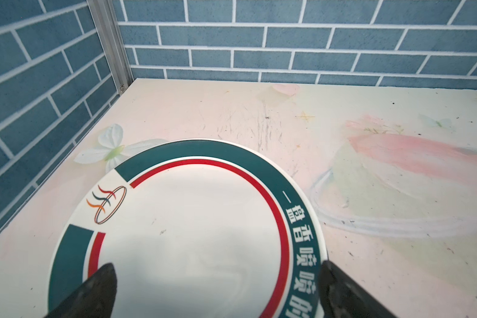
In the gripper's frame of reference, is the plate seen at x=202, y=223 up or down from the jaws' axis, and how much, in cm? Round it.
4 centimeters down
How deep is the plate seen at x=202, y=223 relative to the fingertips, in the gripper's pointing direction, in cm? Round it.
6 centimeters
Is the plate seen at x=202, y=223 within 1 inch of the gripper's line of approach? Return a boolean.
false
